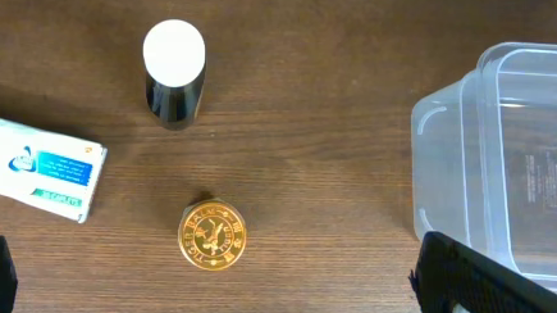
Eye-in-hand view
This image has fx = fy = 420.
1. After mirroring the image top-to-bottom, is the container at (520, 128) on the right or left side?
right
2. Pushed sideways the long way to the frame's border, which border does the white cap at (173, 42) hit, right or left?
right
